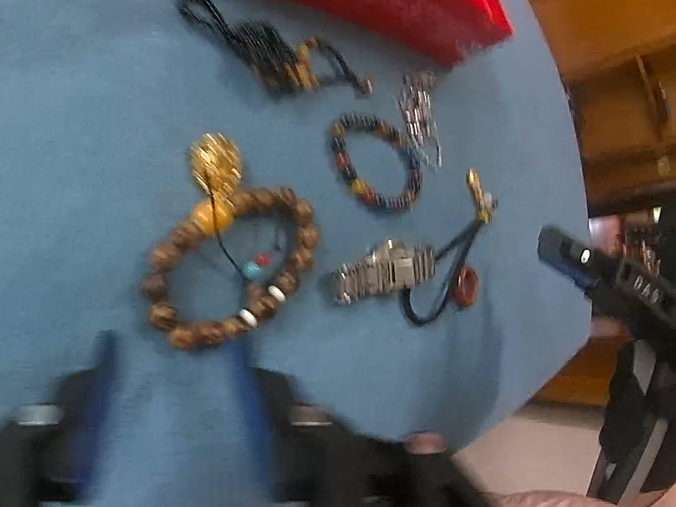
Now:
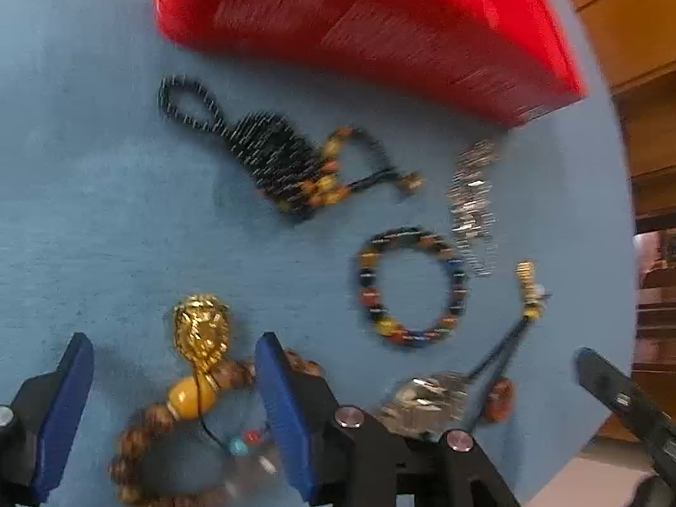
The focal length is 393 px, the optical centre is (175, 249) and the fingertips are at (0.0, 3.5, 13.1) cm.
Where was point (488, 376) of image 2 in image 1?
[453, 262]
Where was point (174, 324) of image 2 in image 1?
[192, 158]
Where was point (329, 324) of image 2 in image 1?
[313, 176]
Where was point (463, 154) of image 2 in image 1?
[410, 75]
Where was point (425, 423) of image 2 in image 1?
[404, 276]
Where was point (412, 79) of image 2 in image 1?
[366, 13]
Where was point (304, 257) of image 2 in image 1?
[289, 125]
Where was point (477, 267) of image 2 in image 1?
[428, 162]
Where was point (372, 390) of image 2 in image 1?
[354, 241]
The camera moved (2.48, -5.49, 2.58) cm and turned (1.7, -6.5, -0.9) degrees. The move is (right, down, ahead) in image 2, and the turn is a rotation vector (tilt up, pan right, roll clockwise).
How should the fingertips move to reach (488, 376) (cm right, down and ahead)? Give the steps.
In image 1: (453, 262)
Lens distortion: too large to triangulate
Depth by eye ≈ 15.8 cm
Right of the camera ≈ 17.5 cm
Down from the camera ≈ 7.1 cm
Offset = (right, down, depth) - fingertips = (17.5, 7.1, 15.8) - (0.0, 3.5, 13.1) = (17.5, 3.6, 2.7) cm
Between the fingers? no
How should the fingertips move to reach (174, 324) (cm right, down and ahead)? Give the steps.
In image 1: (192, 158)
Lens distortion: small
Without the rotation = (192, 158) rotated by (-1.7, 6.5, 0.9) degrees = (238, 170)
Parallax in y = 170 - 324 = -154 px
Pixels from centre = 170 - 249 = -79 px
Depth = (focal length · move down - pixels from centre · move ahead) / parallax = (393 · (-5.49) - (-79) · 2.58) / (-154) = (-2157.57 - (-203.82)) / (-154) = -1953.75 / (-154) = 12.7 cm
Right of the camera = (x - centre x) · depth / focal length = (174 - 175) · 12.7 / 393 = 0.0 cm
Down from the camera = (y - centre y) · depth / focal length = (324 - 249) · 12.7 / 393 = 2.4 cm
Offset = (right, down, depth) - fingertips = (0.0, 2.4, 12.7) - (0.0, 3.5, 13.1) = (0.0, -1.1, -0.4) cm
Between the fingers? maybe
